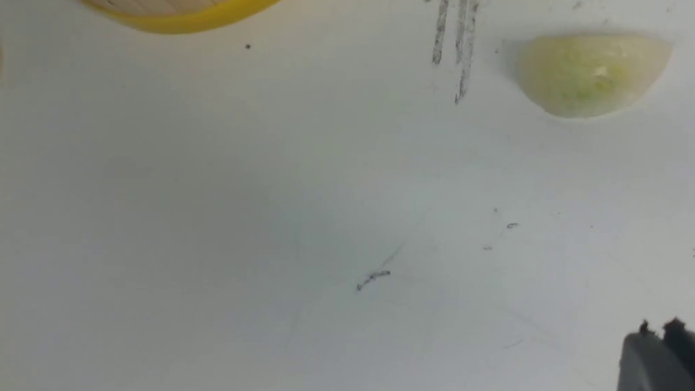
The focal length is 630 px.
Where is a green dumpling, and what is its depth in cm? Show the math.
Pixel: (590, 72)
Edges: (515, 76), (660, 74)
Apparent span = sqrt((660 - 515)^2 + (76 - 74)^2) = 145 px
Actual span: about 5.4 cm
Depth = focal length * actual span / apparent span = 630 * 5.4 / 145 = 23.5 cm
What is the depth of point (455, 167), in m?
0.253
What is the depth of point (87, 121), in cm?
31.8
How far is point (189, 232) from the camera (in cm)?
28.7
